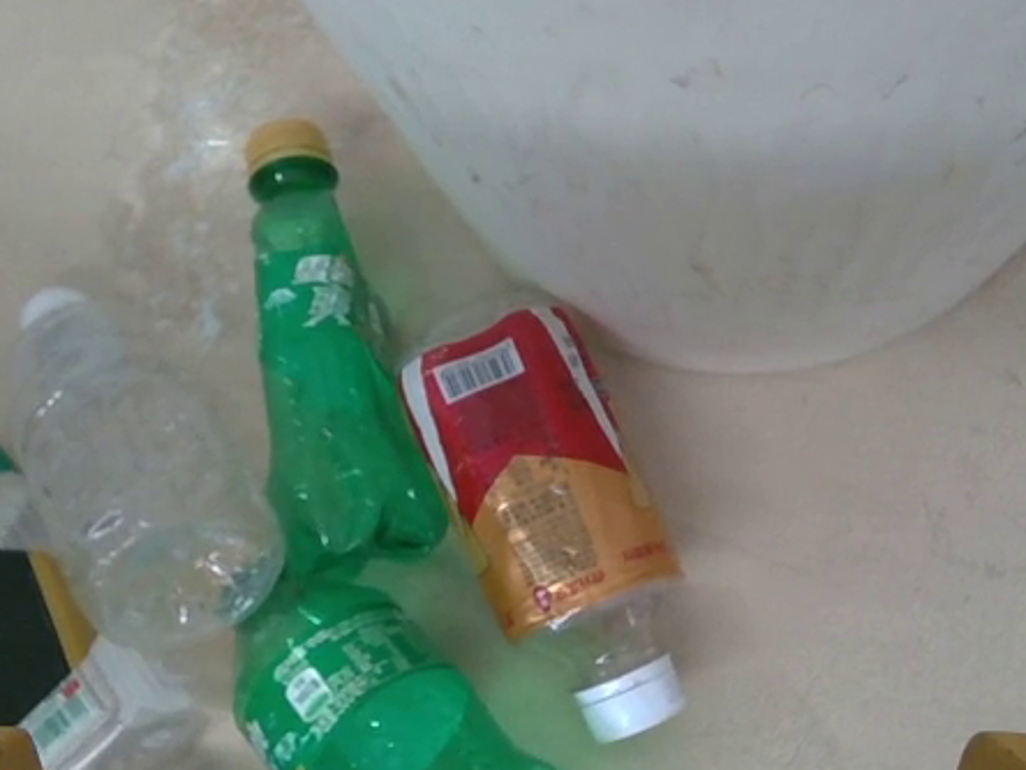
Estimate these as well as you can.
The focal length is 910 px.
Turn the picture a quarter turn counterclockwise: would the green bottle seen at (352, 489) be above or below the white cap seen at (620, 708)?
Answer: below
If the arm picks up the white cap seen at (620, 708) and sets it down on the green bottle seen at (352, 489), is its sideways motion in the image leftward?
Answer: yes
